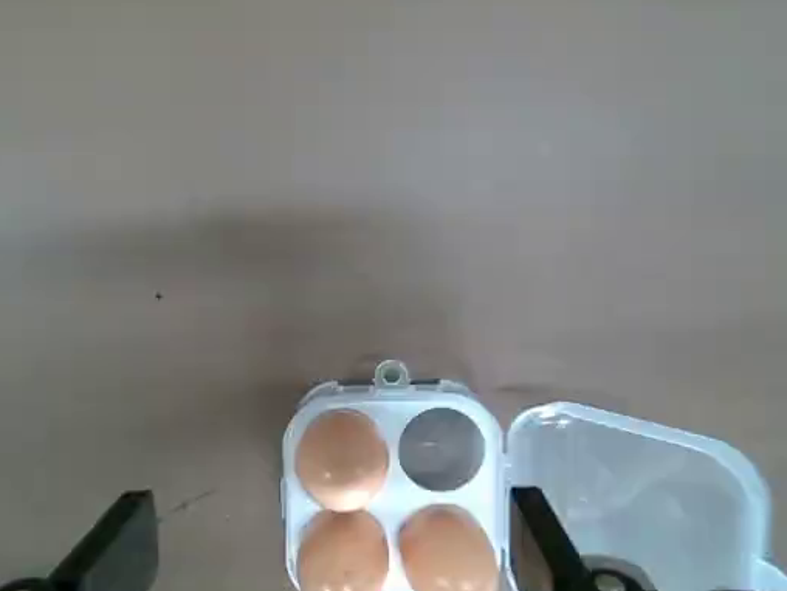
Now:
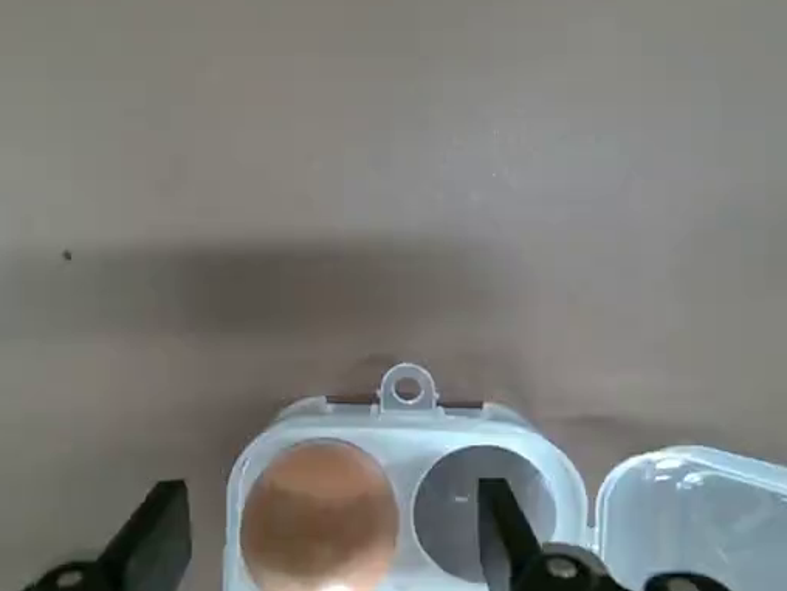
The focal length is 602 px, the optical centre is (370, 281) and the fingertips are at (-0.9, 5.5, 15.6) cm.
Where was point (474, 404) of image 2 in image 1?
[434, 380]
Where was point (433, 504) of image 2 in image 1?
[409, 446]
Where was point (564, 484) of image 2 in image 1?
[490, 430]
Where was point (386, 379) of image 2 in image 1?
[378, 370]
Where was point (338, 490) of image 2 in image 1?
[350, 441]
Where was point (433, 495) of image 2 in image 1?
[409, 440]
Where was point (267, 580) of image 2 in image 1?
[313, 493]
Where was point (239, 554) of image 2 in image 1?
[295, 479]
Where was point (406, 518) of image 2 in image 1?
[393, 455]
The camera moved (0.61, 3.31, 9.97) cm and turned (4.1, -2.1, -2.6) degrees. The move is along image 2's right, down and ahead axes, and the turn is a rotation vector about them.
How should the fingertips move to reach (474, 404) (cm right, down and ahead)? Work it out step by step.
In image 1: (434, 380)
Lens distortion: small
Corrected for the turn = (434, 380) rotated by (-4.1, 2.1, 2.6) degrees = (452, 429)
Shift in y = 429 - 404 = 25 px
Pixels from centre = 429 - 281 = 148 px
Depth = (focal length * move down - pixels from centre * move ahead) / shift = (602 * 3.31 - 148 * 9.97) / 25 = (1992.62 - 1475.56) / 25 = 517.06 / 25 = 20.7 cm
Right of the camera = (x - centre x) * depth / focal length = (474 - 370) * 20.7 / 602 = 3.6 cm
Down from the camera = (y - centre y) * depth / focal length = (404 - 281) * 20.7 / 602 = 4.2 cm
Offset = (right, down, depth) - fingertips = (3.6, 4.2, 20.7) - (-0.9, 5.5, 15.6) = (4.5, -1.3, 5.1) cm
If I closed now, would that point be between the fingertips? no
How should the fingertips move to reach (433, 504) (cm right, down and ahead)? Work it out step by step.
In image 1: (409, 446)
Lens distortion: small
Corrected for the turn = (409, 446) rotated by (-4.1, 2.1, 2.6) degrees = (424, 496)
Shift in x = 424 - 433 = -9 px, too small to triangulate
Depth by eye: about 17.8 cm
Right of the camera = (x - centre x) * depth / focal length = (433 - 370) * 17.8 / 602 = 1.9 cm
Down from the camera = (y - centre y) * depth / focal length = (504 - 281) * 17.8 / 602 = 6.6 cm
Offset = (right, down, depth) - fingertips = (1.9, 6.6, 17.8) - (-0.9, 5.5, 15.6) = (2.8, 1.1, 2.2) cm
If I closed now, would that point be between the fingertips? no
